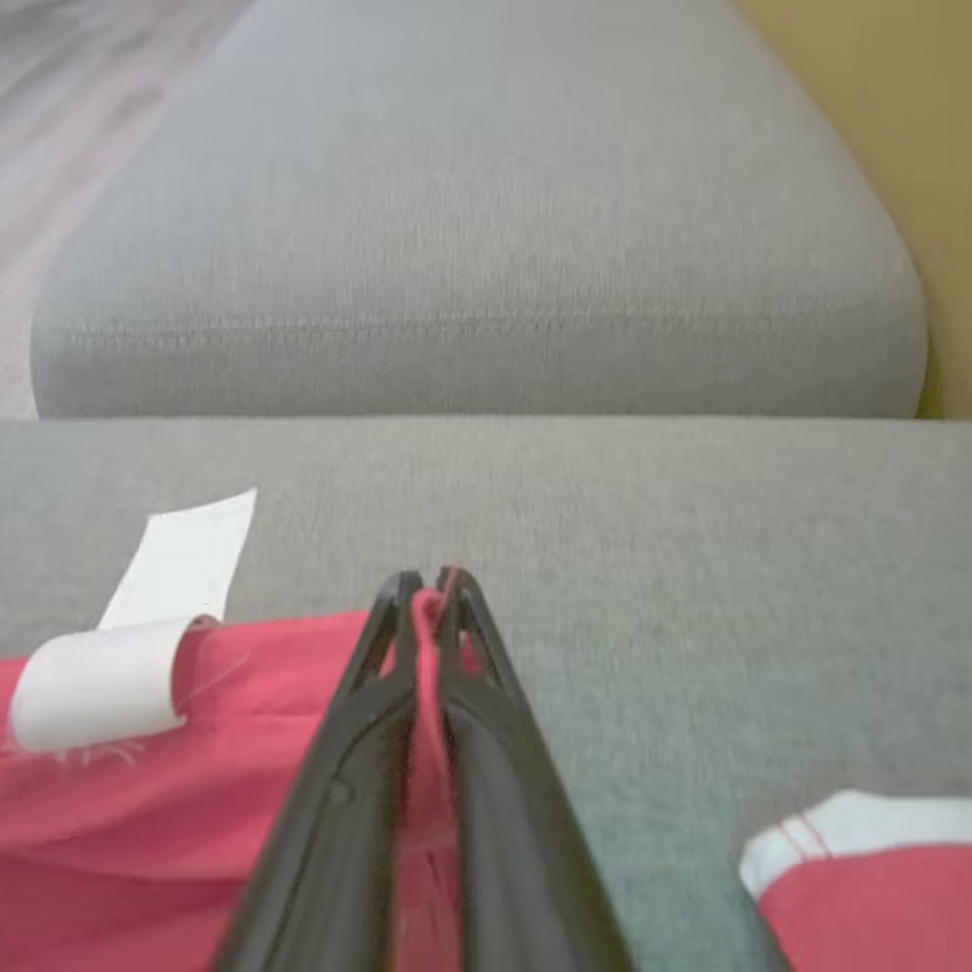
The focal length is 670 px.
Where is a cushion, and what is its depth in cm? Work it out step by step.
Pixel: (465, 204)
Endpoints: (93, 208), (880, 207)
Apparent size = √((880 − 93)² + (208 − 207)²) = 787 px
True size ≈ 49.8 cm
Distance from the camera = focal length × true size ÷ apparent size = 670 × 49.8 ÷ 787 = 42.4 cm
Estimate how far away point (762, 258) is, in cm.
35.7
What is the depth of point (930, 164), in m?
0.392
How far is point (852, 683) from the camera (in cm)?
16.9
